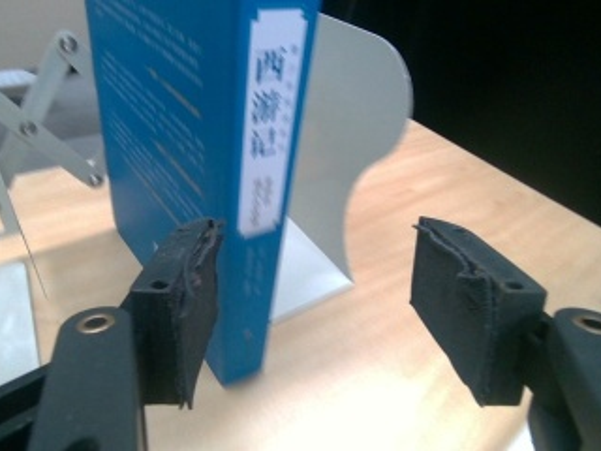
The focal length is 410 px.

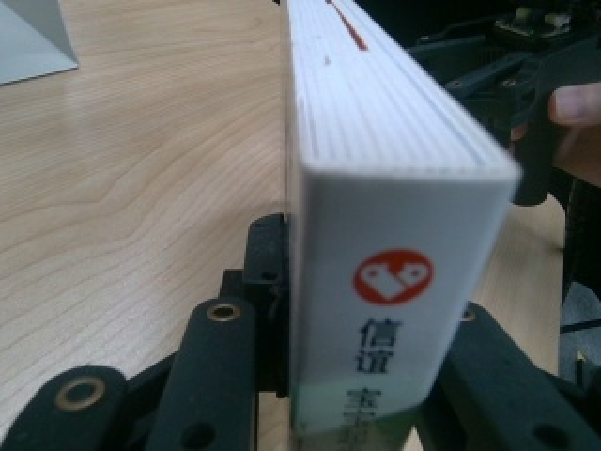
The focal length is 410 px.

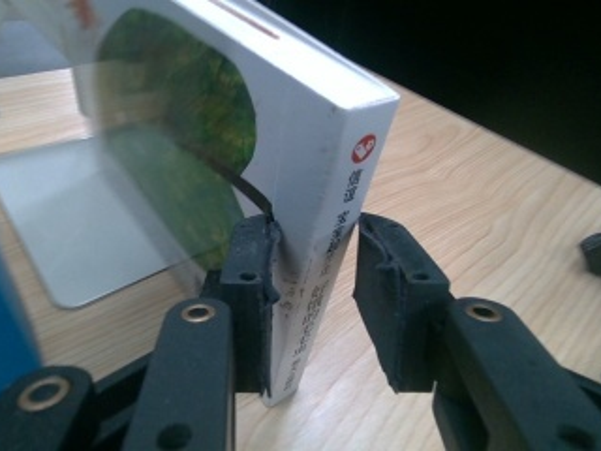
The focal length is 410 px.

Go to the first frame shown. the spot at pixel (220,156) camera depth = 15 centimetres
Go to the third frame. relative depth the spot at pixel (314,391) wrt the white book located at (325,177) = 9 centimetres
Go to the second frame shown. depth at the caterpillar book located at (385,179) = 4 centimetres
